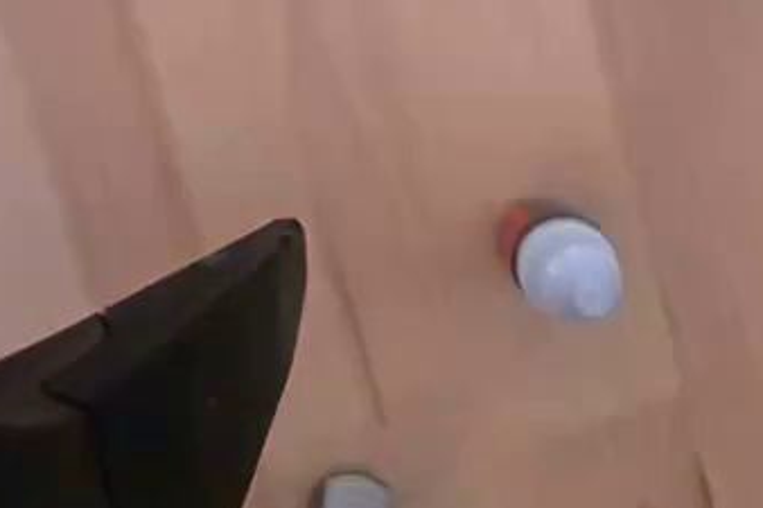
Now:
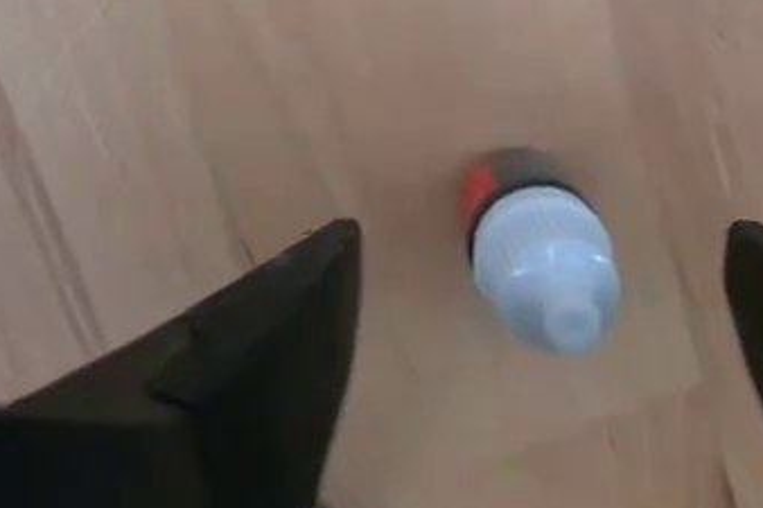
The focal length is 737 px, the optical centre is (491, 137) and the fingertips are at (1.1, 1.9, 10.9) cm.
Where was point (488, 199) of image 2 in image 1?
[526, 228]
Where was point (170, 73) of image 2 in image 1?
[292, 132]
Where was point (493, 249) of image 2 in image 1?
[533, 262]
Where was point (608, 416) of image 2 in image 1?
[609, 416]
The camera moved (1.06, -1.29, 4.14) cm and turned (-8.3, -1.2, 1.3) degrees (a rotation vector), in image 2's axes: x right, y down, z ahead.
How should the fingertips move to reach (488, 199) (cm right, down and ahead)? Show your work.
Match in image 1: (526, 228)
Lens distortion: small
With the camera's turn undone = (526, 228) rotated by (8.3, 1.2, -1.3) degrees = (542, 120)
Shift in y = 120 - 199 = -79 px
Pixels from centre = 120 - 137 = -17 px
Depth = (focal length * move down - pixels from centre * move ahead) / shift = (737 * (-1.29) - (-17) * 4.14) / (-79) = (-950.73 - (-70.38)) / (-79) = -880.35 / (-79) = 11.1 cm
Right of the camera = (x - centre x) * depth / focal length = (488 - 491) * 11.1 / 737 = 0.0 cm
Down from the camera = (y - centre y) * depth / focal length = (199 - 137) * 11.1 / 737 = 0.9 cm
From the fingertips = (right, down, depth) - fingertips = (0.0, 0.9, 11.1) - (1.1, 1.9, 10.9) = (-1.1, -1.0, 0.2) cm
Between the fingers? maybe
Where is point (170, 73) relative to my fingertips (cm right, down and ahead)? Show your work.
Match in image 1: (292, 132)
Lens distortion: small
With the camera's turn undone = (292, 132) rotated by (8.3, 1.2, -1.3) degrees = (305, 29)
Shift in x = 305 - 170 = 135 px
Pixels from centre = 305 - 491 = -186 px
Depth = (focal length * move right - pixels from centre * move ahead) / shift = (737 * 1.06 - (-186) * 4.14) / 135 = (781.22 - (-770.04)) / 135 = 1551.26 / 135 = 11.5 cm
Right of the camera = (x - centre x) * depth / focal length = (170 - 491) * 11.5 / 737 = -5.0 cm
Down from the camera = (y - centre y) * depth / focal length = (73 - 137) * 11.5 / 737 = -1.0 cm
From the fingertips = (right, down, depth) - fingertips = (-5.0, -1.0, 11.5) - (1.1, 1.9, 10.9) = (-6.1, -2.9, 0.6) cm
Between the fingers? no
